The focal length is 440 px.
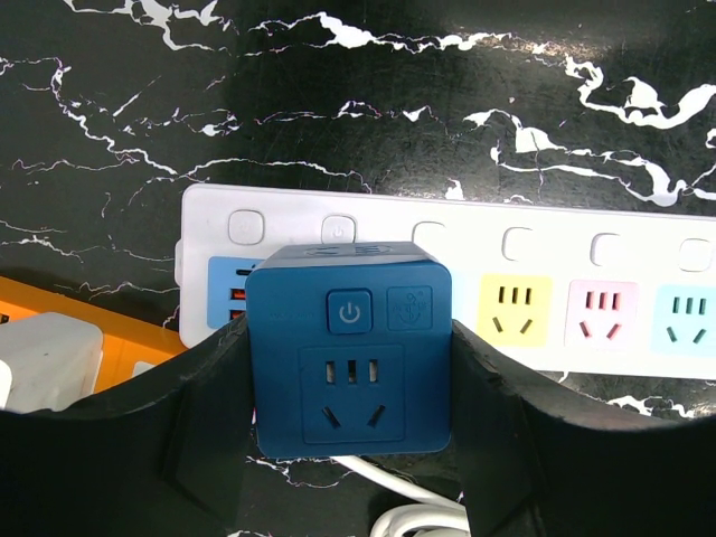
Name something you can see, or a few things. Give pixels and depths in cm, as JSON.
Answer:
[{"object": "small solid-blue cube-shaped plastic plug", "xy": [349, 352], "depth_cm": 12.6}, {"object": "orange plastic power strip", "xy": [67, 308], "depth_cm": 21.8}, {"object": "long white plastic power strip", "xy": [582, 241], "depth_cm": 20.1}]

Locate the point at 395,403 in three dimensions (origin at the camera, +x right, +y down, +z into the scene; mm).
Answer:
(11, 38, 128)

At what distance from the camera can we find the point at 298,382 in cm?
12.6

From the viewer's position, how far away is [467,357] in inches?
4.54

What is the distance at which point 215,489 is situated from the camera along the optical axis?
0.321ft

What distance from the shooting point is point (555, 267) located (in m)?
0.202

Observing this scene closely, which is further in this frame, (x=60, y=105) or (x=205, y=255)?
(x=60, y=105)

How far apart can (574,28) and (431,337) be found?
0.193 m

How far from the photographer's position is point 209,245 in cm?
19.8

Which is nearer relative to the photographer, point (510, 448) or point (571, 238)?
point (510, 448)

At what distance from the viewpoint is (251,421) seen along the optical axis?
13.0 cm

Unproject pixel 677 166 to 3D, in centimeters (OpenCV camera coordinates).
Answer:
(16.8, -5.6, 22.8)

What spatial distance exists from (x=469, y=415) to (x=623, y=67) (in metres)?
0.209

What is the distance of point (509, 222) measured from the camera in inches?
7.87

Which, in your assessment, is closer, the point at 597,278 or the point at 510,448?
the point at 510,448

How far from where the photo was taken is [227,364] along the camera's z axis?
106 mm

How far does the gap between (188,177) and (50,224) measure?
0.255ft

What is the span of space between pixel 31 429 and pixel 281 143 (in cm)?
19.9
